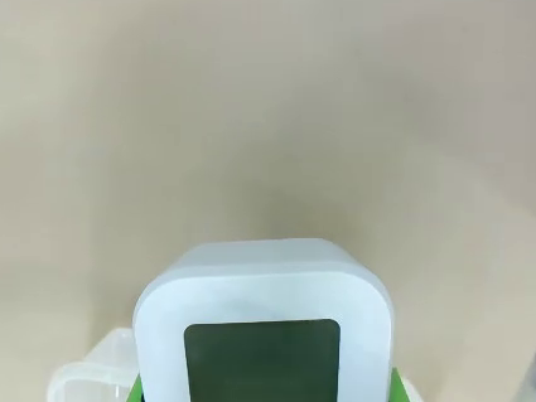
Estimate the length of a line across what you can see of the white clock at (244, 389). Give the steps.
Physical size ≈ 6.1 cm
Edge pixels: (143, 389), (387, 391)
Size in the image = √((387 - 143)² + (391 - 389)²) = 244 px
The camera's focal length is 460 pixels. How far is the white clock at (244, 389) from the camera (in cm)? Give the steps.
Depth = focal length × physical size / size in the image = 460 × 6.1 / 244 = 11.5 cm
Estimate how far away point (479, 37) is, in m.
0.293
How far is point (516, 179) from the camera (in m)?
0.330
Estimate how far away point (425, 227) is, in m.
0.352
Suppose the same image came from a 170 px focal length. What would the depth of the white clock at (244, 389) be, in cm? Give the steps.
Depth = focal length × physical size / size in the image = 170 × 6.1 / 244 = 4.2 cm
